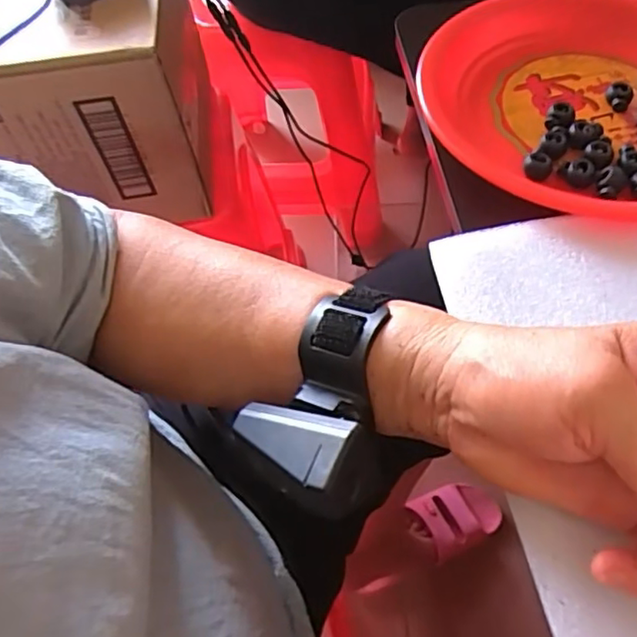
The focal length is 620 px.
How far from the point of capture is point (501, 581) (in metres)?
0.915

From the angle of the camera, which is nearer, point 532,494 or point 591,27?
point 532,494

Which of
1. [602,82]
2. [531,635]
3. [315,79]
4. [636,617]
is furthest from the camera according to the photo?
[315,79]

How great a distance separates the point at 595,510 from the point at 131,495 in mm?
181

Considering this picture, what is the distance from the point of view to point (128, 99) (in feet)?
1.883

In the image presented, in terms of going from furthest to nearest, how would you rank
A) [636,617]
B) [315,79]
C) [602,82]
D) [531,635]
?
[315,79]
[531,635]
[602,82]
[636,617]

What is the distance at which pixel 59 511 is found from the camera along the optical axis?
0.758 feet

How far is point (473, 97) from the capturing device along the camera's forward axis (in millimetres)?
422

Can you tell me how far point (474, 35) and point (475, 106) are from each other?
0.058m

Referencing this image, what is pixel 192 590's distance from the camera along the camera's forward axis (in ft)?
0.963

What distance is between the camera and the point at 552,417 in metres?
0.209

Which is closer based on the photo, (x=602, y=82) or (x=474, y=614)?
(x=602, y=82)

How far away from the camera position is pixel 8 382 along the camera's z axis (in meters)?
0.244

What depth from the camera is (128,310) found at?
0.334m

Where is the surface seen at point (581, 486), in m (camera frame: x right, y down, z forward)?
(0.103, 0.065, 0.240)

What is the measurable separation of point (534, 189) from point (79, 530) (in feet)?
0.873

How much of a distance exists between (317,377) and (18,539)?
0.401ft

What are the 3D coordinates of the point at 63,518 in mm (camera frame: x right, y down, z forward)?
(-83, 65, 231)

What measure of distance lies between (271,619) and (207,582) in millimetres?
44

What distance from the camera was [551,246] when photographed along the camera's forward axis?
0.322 meters

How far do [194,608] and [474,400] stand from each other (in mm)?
151

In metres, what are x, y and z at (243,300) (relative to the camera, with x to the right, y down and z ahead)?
(-0.035, -0.010, 0.309)

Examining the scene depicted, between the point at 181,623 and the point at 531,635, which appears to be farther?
the point at 531,635
